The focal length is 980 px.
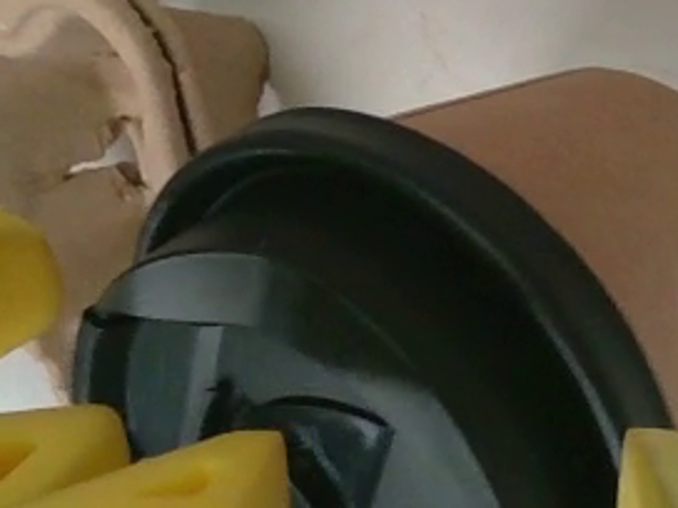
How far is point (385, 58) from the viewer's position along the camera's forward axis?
0.225m

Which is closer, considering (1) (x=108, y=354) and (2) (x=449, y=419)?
(2) (x=449, y=419)

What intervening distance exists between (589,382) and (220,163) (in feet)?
0.183

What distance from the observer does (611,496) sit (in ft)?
0.349

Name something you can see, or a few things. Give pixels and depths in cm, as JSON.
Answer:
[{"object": "cup wall", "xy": [644, 202], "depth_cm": 12.8}]

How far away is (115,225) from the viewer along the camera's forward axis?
0.290 metres

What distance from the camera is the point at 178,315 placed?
0.123 meters

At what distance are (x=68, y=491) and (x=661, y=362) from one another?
68 mm

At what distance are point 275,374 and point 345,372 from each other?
0.011 metres

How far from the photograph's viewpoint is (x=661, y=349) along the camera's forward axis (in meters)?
0.116

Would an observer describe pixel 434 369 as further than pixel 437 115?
No

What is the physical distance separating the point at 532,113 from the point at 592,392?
0.049m

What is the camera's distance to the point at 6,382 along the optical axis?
16.41 inches

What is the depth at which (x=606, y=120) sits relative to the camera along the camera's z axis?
144mm

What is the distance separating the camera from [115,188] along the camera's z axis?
0.288m

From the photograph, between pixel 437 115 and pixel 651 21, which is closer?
pixel 437 115

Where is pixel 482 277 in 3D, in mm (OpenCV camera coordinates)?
(16, 2, 108)

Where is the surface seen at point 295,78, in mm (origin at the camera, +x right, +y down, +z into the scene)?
(-11, -45, 247)
